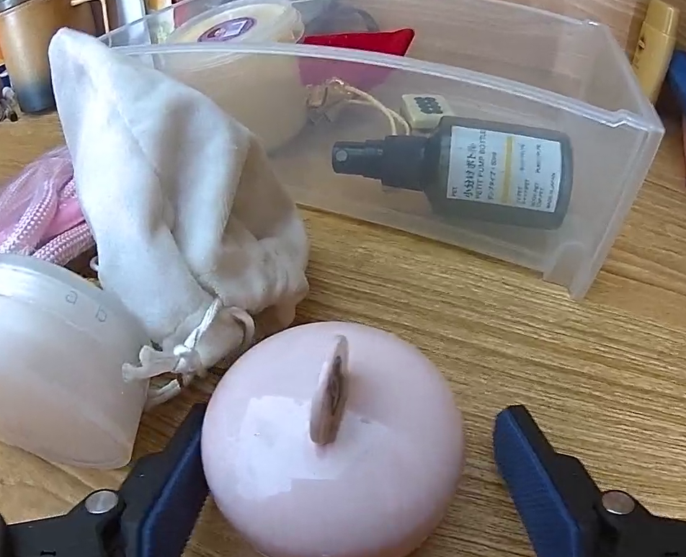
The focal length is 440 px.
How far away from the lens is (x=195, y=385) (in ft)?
0.44

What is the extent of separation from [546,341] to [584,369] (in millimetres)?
17

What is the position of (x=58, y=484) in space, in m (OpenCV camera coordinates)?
(-0.090, 0.063, 0.108)

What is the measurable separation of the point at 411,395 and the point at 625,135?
98 millimetres

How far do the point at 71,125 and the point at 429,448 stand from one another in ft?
0.40

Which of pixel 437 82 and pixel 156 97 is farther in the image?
pixel 437 82

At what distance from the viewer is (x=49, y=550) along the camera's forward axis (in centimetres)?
5.6

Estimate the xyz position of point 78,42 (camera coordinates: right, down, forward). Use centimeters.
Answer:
(-7.1, -6.4, 9.2)

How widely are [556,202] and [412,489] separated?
108 millimetres

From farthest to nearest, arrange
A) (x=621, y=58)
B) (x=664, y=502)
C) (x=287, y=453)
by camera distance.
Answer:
(x=621, y=58) → (x=664, y=502) → (x=287, y=453)

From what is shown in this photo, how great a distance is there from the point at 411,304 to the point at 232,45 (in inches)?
4.62

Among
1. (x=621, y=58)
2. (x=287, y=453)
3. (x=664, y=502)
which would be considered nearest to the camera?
(x=287, y=453)

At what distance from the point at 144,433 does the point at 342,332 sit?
0.07 m

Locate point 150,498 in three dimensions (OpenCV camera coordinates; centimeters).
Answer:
(-3.7, 4.1, 7.2)

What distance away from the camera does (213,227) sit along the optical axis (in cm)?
10.1

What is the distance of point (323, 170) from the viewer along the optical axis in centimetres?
17.5

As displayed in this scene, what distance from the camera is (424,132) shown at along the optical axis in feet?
0.47

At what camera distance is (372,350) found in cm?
9.5

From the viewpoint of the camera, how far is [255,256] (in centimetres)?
11.4

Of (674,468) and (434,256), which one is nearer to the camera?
(674,468)

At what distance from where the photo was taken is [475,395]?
0.13 meters

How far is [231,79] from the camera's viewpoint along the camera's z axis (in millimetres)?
156
